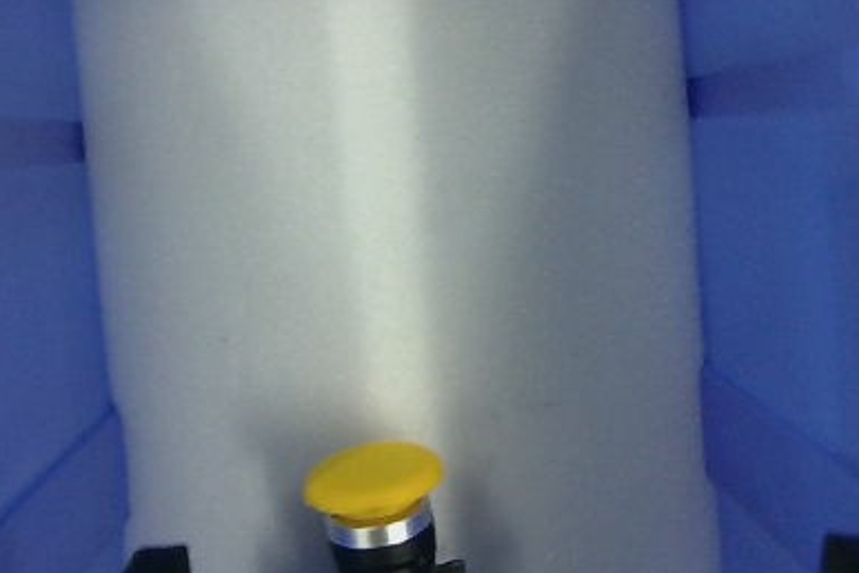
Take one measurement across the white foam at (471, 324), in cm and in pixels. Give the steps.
Real span: about 17.0 cm
Endpoints: (110, 350), (695, 309)
Apparent span = sqrt((695 - 110)^2 + (350 - 309)^2) = 586 px
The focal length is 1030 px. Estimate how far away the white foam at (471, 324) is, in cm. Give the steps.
Depth = focal length * real span / apparent span = 1030 * 17.0 / 586 = 29.9 cm
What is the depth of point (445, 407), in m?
0.302
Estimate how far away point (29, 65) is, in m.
0.256
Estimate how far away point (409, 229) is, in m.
0.300
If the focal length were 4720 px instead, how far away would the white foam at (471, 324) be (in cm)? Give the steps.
Depth = focal length * real span / apparent span = 4720 * 17.0 / 586 = 136.9 cm
